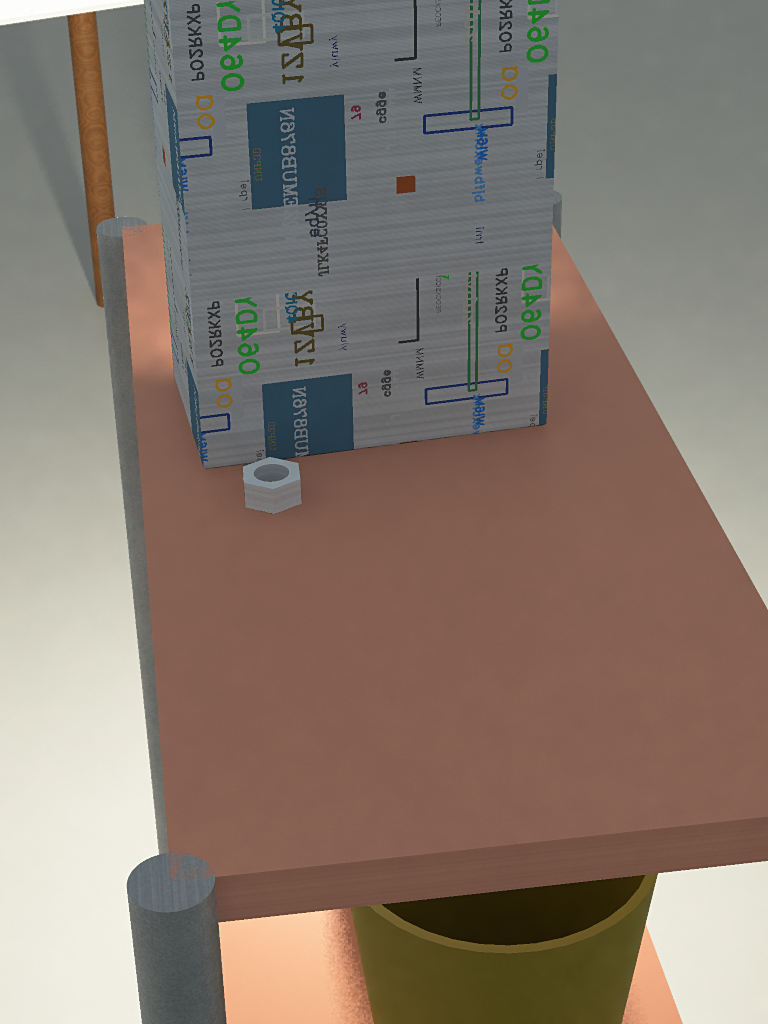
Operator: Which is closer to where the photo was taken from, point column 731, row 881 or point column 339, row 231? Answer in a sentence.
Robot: Between point column 731, row 881 and point column 339, row 231, the one that comes first in depth is point column 339, row 231.
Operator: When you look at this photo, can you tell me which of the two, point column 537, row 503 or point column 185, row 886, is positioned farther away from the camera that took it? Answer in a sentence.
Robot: In this photo, of point column 537, row 503 and point column 185, row 886, the more distant one is point column 537, row 503.
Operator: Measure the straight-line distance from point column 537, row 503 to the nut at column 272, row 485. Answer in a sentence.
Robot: The distance separating point column 537, row 503 and the nut at column 272, row 485 is roughly 3.0 in.
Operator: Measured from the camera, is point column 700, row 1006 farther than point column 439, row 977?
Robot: Yes.
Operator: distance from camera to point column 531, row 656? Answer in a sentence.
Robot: The estimated depth of point column 531, row 656 from the camera is 19.5 in.
